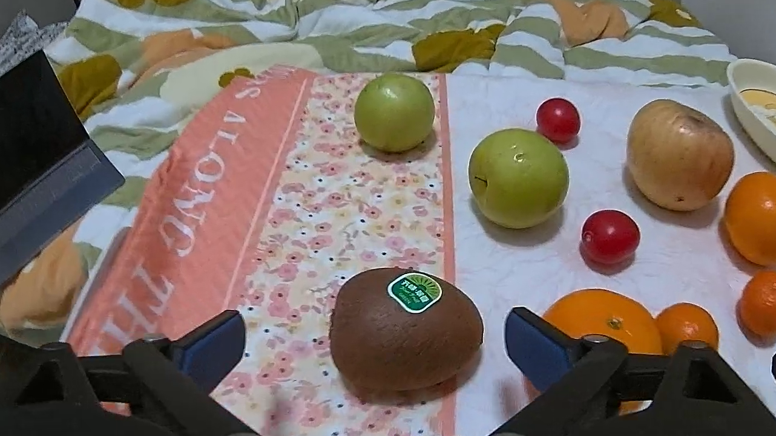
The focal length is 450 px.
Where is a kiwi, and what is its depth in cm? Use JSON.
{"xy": [388, 346], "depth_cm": 16.5}
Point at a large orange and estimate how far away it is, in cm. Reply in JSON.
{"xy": [589, 311], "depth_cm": 15.7}
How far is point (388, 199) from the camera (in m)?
0.266
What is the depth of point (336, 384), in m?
0.189
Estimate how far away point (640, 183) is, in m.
0.239
